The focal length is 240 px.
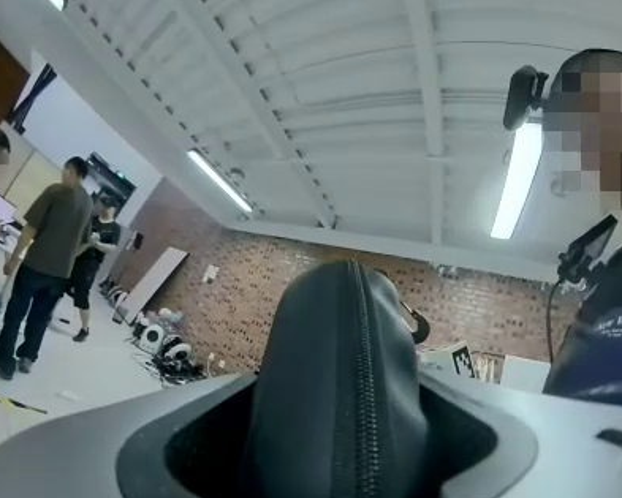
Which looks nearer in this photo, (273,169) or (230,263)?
(273,169)

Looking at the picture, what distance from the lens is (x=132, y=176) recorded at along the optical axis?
21.413 ft

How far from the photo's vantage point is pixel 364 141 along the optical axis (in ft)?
6.457

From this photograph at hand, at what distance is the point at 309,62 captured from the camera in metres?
1.495

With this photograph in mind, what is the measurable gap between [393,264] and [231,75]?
244.9 centimetres

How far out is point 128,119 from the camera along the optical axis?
97.95 inches

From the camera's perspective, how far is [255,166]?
2.994m

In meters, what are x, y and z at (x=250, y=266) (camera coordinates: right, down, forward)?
(-0.919, 0.265, 3.606)

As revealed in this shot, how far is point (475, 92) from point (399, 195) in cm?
131.4

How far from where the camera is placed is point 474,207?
205.7cm

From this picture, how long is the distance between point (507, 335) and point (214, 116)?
372.3cm

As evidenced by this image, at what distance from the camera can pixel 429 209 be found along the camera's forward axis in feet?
7.819

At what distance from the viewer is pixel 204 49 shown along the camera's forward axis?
1.445m

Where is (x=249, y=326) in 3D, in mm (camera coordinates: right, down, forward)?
(-825, 1027, 3057)

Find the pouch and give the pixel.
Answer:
(347,448)

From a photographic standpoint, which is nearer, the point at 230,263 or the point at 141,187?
the point at 230,263

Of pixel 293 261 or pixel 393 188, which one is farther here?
pixel 293 261

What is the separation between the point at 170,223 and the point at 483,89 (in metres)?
6.280
